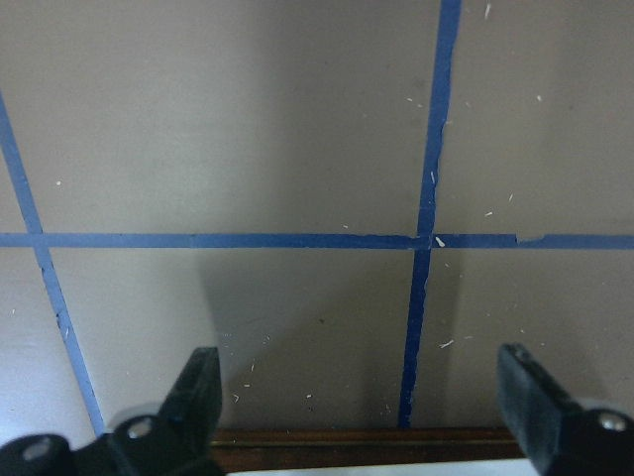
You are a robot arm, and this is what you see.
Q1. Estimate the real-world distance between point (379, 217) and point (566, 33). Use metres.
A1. Looks like 0.13 m.

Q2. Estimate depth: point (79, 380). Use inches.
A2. It's about 14 in away.

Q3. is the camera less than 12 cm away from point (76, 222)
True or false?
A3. False

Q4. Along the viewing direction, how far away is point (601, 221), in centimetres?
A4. It's about 27 cm away.

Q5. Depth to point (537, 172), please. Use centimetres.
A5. 26 cm or so.

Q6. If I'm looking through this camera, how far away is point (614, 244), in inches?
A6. About 11 in from the camera.

